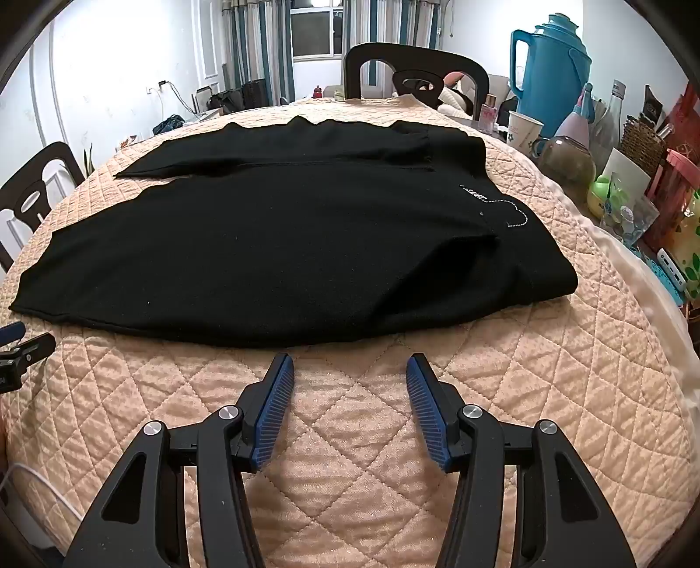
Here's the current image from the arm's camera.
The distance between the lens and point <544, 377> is 11 cm.
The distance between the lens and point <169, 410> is 10 cm.
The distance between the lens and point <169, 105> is 173 cm.
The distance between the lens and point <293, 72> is 297 cm.
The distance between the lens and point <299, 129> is 34 cm.
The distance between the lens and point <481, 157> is 26 cm.
